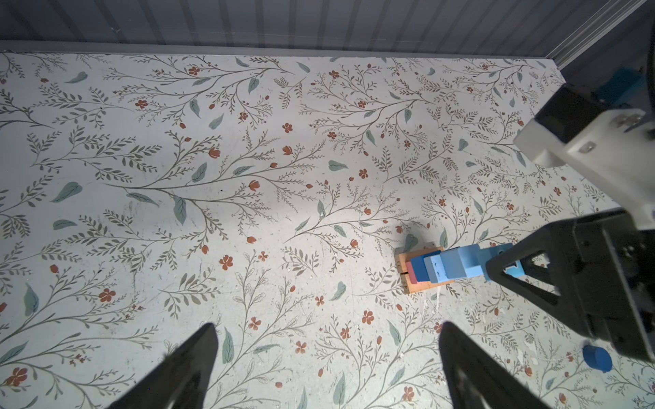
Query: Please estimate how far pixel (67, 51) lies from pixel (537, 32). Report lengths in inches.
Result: 36.6 in
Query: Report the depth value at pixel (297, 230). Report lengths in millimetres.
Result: 328 mm
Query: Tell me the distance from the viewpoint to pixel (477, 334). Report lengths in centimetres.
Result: 33.1 cm
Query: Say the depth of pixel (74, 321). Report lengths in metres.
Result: 0.249 m
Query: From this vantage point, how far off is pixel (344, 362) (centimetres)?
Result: 28.7 cm
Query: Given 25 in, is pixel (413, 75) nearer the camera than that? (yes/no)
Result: Yes
